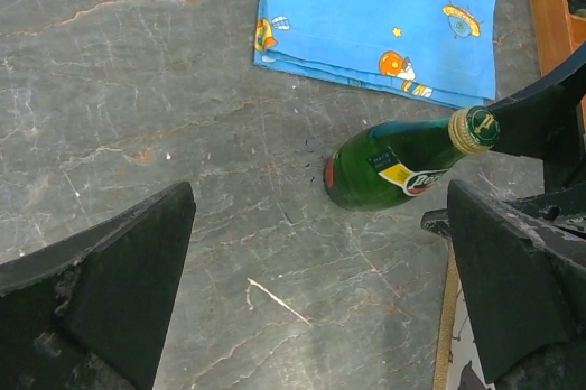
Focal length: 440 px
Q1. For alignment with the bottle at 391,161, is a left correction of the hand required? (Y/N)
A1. N

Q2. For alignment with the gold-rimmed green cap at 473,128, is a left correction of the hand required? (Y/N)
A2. N

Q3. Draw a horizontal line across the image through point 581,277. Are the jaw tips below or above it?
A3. In the image, the jaw tips are above point 581,277.

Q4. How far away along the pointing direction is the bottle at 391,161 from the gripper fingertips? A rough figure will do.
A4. Something like 10 centimeters.

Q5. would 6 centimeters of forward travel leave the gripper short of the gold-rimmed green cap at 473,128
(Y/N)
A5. Y

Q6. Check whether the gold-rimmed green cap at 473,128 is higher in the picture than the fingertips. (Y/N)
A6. Y.

